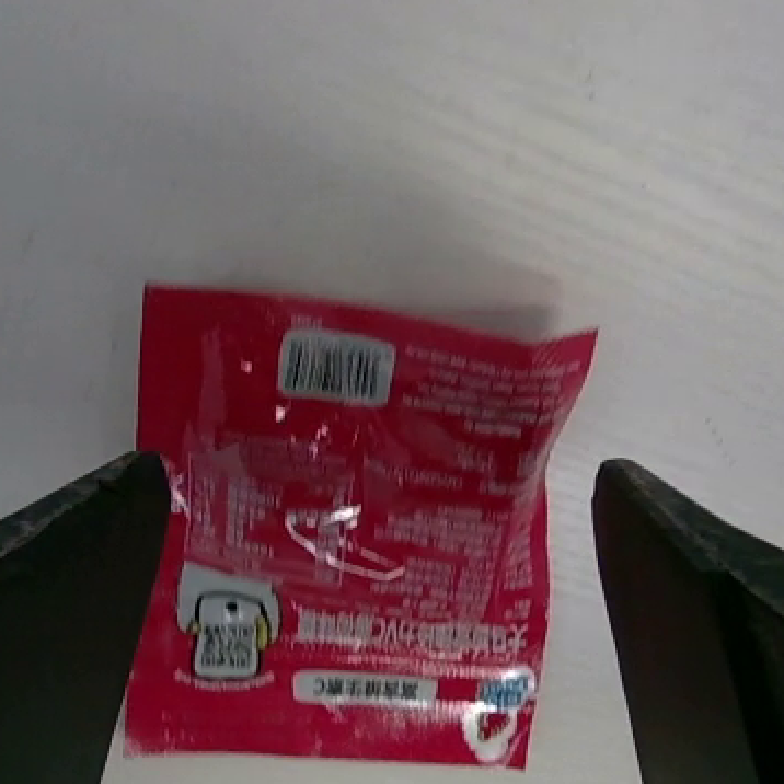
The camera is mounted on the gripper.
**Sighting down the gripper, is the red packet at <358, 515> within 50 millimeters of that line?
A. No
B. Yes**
B

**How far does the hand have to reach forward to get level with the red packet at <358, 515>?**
0.005 meters

